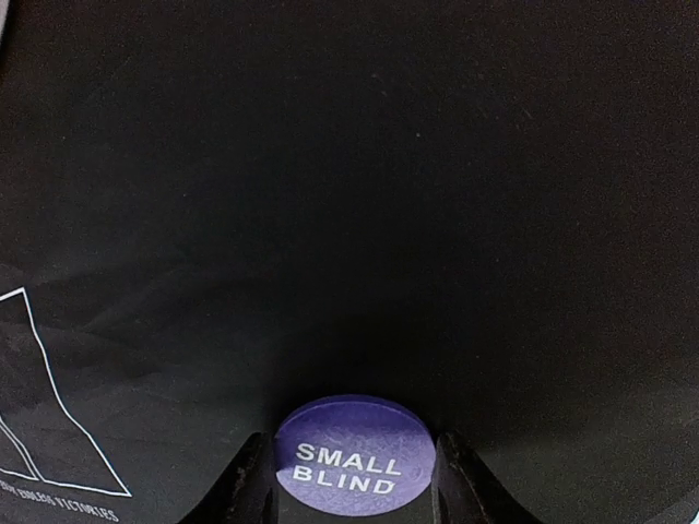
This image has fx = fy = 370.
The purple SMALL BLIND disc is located 6 millimetres from the end effector's fingertips.
